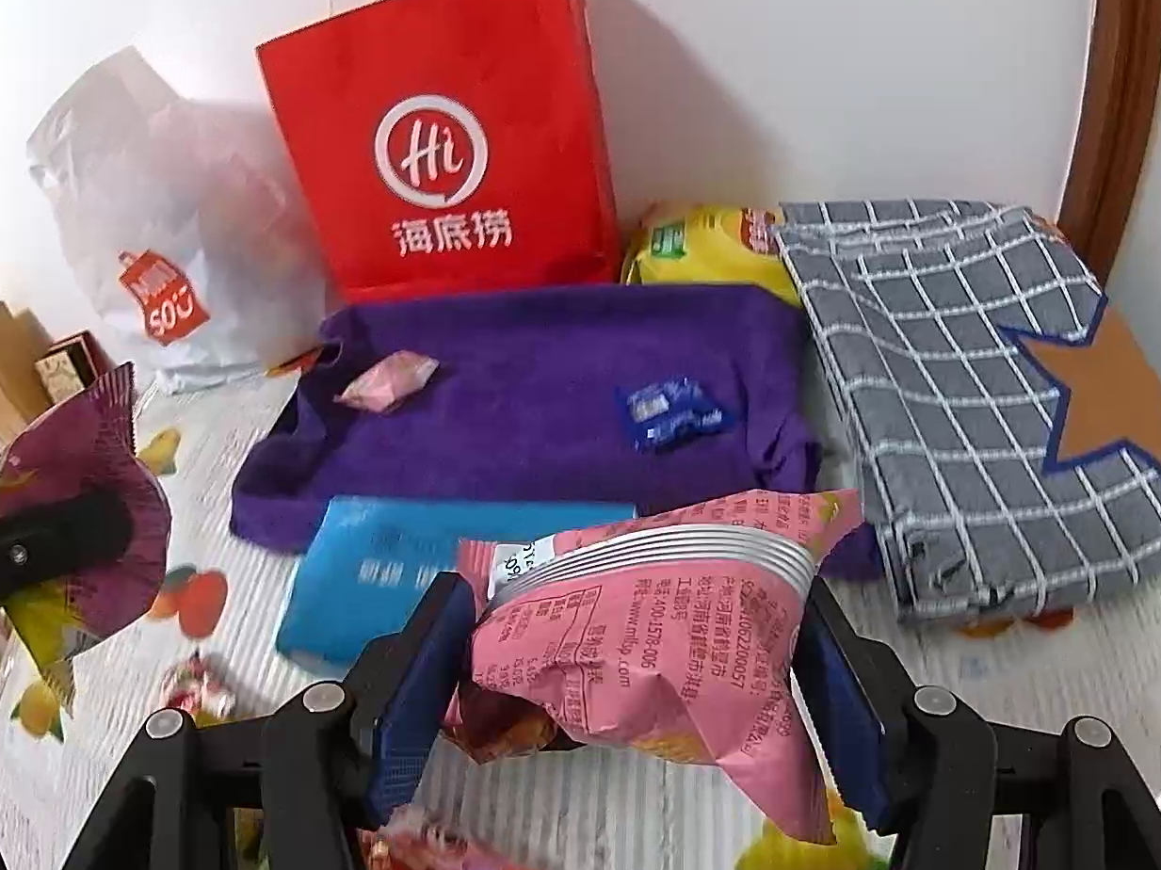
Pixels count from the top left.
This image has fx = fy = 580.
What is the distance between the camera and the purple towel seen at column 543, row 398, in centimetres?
38 cm
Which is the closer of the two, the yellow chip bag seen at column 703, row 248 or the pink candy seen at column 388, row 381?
the pink candy
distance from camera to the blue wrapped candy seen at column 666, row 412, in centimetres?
34 cm
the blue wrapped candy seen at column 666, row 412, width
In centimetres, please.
5 cm
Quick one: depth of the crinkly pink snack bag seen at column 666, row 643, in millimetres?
79 mm
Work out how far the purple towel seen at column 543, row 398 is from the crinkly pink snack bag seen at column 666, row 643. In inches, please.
12 in
